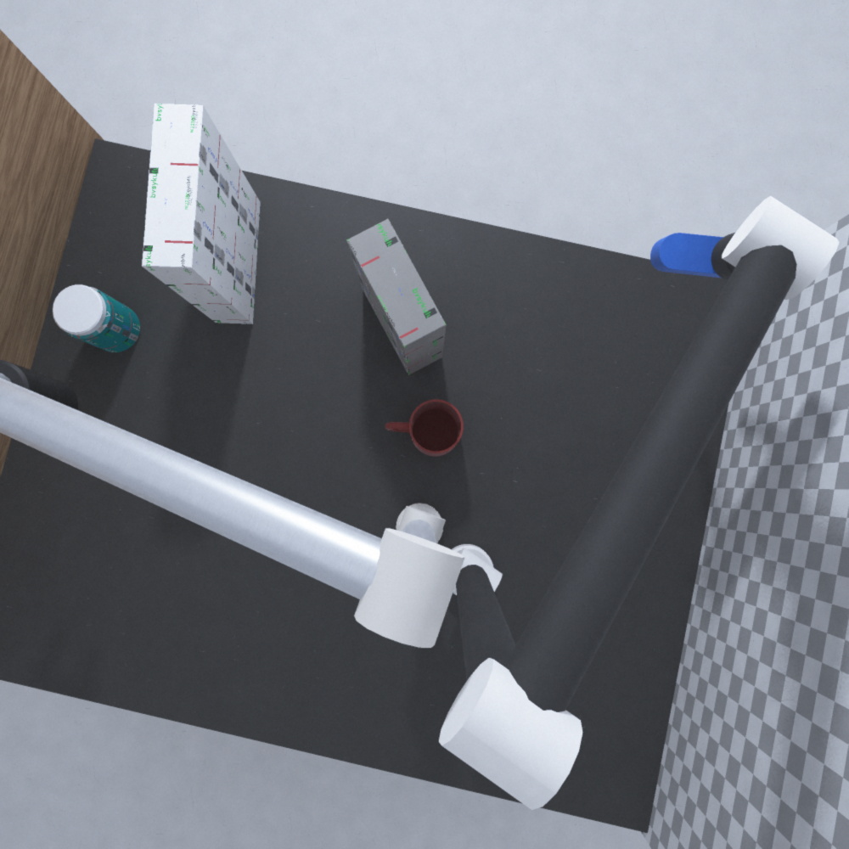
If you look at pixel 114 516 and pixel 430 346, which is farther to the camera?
pixel 114 516

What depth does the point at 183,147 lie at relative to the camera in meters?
0.805

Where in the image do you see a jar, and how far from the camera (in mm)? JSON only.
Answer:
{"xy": [96, 318], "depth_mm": 947}

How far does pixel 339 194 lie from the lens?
109.1cm

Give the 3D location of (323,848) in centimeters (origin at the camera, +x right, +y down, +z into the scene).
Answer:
(-23.6, 98.8, 158.4)

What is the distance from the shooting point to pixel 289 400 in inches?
41.84

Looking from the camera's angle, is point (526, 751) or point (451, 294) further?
point (451, 294)

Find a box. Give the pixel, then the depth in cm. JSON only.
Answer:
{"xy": [398, 296], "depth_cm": 85.0}

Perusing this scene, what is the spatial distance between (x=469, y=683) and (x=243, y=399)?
28.89 inches

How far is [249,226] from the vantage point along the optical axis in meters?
1.030

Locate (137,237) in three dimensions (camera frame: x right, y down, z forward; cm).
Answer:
(-45.9, -29.9, 108.6)

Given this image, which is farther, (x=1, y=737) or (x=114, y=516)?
(x=1, y=737)

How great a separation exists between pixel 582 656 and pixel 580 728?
4.0 centimetres

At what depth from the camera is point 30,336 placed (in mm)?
1049

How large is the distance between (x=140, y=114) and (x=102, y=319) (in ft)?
3.459

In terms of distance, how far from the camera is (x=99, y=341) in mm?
992

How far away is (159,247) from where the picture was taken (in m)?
0.795

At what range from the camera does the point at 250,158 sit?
1.729m

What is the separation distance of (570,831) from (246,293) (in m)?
1.415
